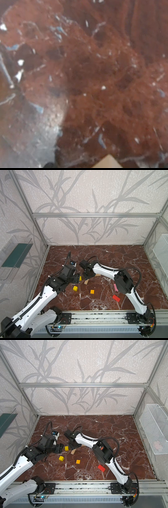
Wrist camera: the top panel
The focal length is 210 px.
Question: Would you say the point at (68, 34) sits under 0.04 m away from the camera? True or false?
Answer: False.

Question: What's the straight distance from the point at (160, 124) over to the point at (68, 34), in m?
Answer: 0.055

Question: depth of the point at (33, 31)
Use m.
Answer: 0.090

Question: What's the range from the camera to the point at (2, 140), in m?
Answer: 0.110

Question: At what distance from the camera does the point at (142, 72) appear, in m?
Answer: 0.087

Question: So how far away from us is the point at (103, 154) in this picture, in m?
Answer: 0.103

